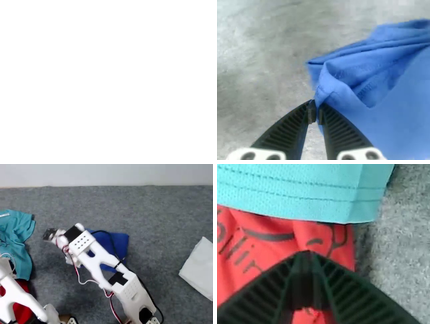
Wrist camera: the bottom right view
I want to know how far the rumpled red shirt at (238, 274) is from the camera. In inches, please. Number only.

7.9

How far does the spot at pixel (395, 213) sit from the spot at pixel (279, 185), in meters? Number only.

0.100

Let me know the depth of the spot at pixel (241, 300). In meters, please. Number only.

0.104

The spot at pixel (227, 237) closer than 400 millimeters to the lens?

Yes.

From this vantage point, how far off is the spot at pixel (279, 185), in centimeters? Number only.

15.0

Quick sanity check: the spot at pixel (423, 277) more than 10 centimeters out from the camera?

Yes.

